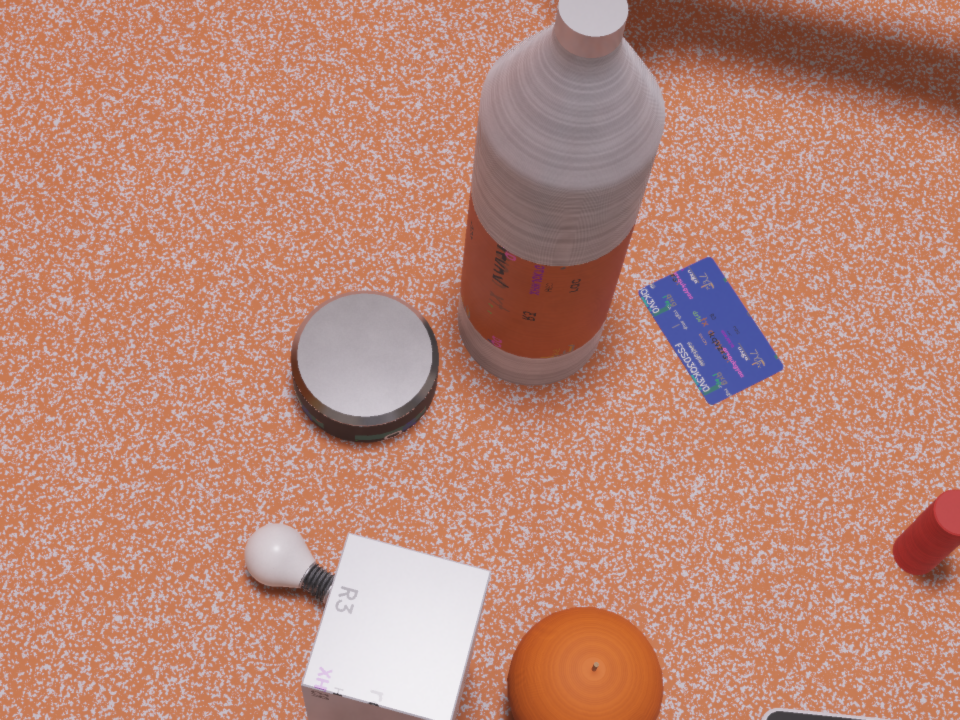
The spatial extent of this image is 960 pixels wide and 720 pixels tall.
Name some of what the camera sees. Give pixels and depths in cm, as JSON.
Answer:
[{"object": "can", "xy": [364, 366], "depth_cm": 90.6}, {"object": "cylinder", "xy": [930, 535], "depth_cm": 85.9}]

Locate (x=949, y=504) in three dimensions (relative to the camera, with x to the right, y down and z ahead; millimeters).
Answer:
(250, 77, 849)

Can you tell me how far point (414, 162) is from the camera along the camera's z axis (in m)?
1.002

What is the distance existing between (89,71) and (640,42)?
1.173ft

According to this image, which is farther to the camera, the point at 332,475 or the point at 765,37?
the point at 765,37

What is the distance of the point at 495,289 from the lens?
0.851 meters

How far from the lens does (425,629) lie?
69.6 cm

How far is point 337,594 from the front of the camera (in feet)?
2.298

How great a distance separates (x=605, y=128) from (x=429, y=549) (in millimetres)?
294

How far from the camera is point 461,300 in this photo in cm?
92.4

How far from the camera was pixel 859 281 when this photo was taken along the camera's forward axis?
3.237ft

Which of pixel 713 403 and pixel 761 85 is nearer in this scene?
pixel 713 403

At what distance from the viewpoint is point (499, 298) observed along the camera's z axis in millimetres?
856

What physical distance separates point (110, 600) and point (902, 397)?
0.477 m

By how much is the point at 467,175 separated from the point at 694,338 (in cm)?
17.6

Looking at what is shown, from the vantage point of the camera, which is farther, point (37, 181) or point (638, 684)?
point (37, 181)

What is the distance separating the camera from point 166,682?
2.828 ft

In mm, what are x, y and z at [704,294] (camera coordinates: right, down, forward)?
(138, -40, 976)
